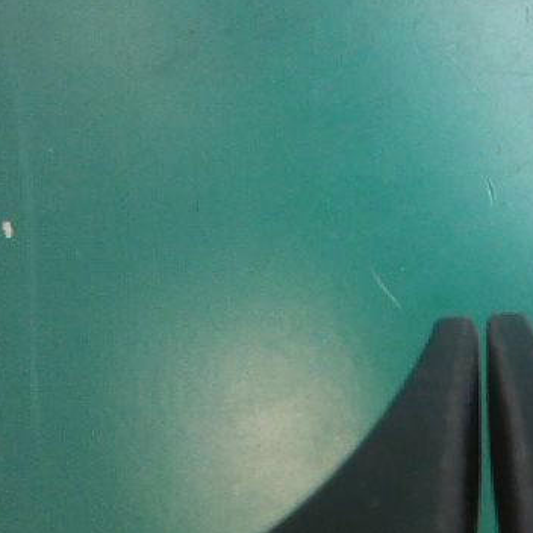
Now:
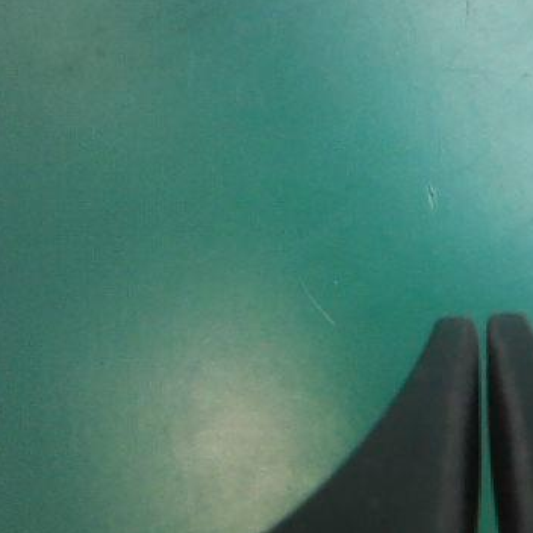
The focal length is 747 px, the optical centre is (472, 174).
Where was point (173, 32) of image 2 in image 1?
[255, 36]
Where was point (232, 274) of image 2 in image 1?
[308, 259]
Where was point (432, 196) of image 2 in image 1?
[491, 190]
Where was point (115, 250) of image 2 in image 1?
[203, 235]
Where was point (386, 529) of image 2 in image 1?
on the gripper
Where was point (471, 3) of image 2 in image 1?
[530, 10]
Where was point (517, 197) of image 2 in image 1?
out of view
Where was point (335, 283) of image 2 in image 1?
[401, 269]
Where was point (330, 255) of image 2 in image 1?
[397, 243]
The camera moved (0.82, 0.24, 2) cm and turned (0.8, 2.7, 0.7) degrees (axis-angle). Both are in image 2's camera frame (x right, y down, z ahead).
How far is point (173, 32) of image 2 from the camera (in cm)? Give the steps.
In image 1: (255, 36)
Lens distortion: small
Without the rotation = (255, 36) rotated by (-0.8, -2.7, -0.7) degrees = (215, 48)
Parallax in x = 215 - 173 = 42 px
Pixels from centre = 215 - 472 = -257 px
Depth = (focal length × move right - pixels from centre × move ahead) / parallax = (747 × 0.82 - (-257) × 2) / 42 = (612.54 - (-514)) / 42 = 1126.54 / 42 = 26.8 cm
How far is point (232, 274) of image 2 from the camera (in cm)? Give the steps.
In image 1: (308, 259)
Lens distortion: small
Without the rotation = (308, 259) rotated by (-0.8, -2.7, -0.7) degrees = (272, 273)
Parallax in x = 272 - 232 = 40 px
Pixels from centre = 272 - 472 = -200 px
Depth = (focal length × move right - pixels from centre × move ahead) / parallax = (747 × 0.82 - (-200) × 2) / 40 = (612.54 - (-400)) / 40 = 1012.54 / 40 = 25.3 cm
